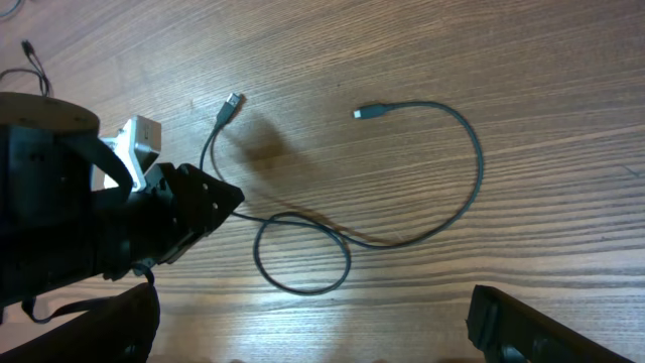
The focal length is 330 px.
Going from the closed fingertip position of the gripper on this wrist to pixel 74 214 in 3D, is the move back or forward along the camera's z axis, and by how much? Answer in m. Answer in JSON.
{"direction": "forward", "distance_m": 0.105}

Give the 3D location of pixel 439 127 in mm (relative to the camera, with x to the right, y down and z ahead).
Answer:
(119, -52, 320)

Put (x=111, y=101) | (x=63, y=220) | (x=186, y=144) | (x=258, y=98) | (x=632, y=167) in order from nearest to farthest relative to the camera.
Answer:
(x=63, y=220)
(x=632, y=167)
(x=258, y=98)
(x=186, y=144)
(x=111, y=101)

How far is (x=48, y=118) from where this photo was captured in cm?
17.7

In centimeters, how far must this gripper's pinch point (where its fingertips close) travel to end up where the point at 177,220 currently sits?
19.6

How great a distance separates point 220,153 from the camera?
40.5 cm

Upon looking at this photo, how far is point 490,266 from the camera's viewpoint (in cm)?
32.1

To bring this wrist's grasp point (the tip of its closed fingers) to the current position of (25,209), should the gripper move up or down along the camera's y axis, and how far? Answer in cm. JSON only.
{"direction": "up", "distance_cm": 2.0}

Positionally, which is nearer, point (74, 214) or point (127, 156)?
point (74, 214)

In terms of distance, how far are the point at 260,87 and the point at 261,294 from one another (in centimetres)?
25.5

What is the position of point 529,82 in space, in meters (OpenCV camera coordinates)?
(0.189, -0.089, 0.291)

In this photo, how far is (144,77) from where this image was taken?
42.9 cm

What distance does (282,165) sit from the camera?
0.380 metres

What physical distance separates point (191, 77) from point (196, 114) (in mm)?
46

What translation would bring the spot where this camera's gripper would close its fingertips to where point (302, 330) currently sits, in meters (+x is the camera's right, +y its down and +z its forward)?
(-0.020, 0.148, 0.305)

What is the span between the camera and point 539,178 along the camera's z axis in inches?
11.72

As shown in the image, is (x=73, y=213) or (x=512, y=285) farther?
(x=512, y=285)

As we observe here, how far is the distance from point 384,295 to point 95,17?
0.523 metres

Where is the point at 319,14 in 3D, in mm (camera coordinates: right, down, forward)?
(1, -176, 344)

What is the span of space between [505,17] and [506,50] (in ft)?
0.095

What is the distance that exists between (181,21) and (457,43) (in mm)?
320

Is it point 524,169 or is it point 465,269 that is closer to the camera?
point 524,169

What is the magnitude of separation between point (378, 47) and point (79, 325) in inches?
12.92

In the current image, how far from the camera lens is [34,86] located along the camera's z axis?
499mm

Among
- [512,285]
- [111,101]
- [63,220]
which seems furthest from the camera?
[111,101]

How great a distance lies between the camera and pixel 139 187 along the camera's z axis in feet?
0.890

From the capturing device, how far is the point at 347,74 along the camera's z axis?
342 millimetres
